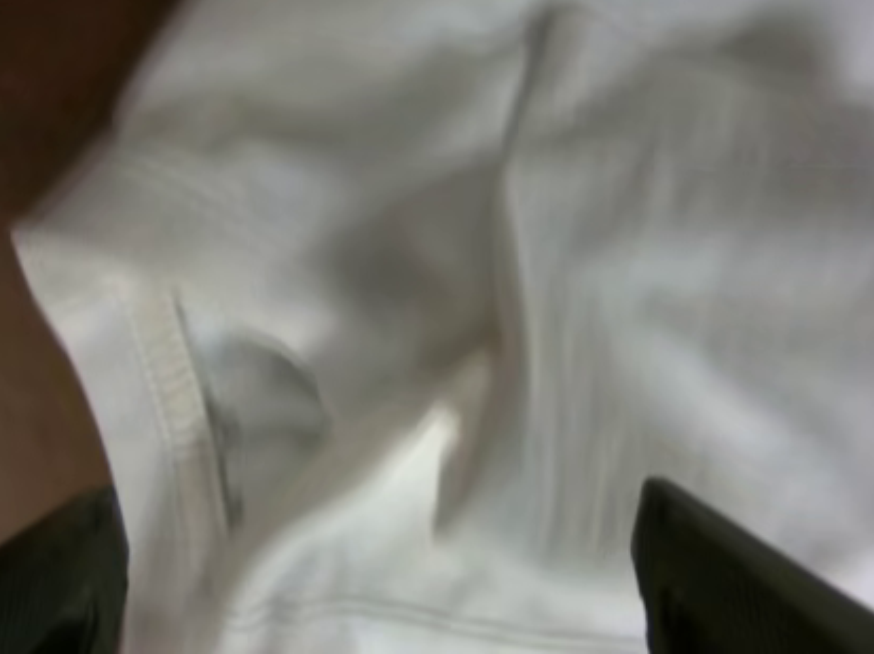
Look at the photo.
What's the distance between the gripper's fingertips and the white cloth seen at (563, 155)? Answer in inches. Reply in plain English.
Answer:
3.0 in from the fingertips.
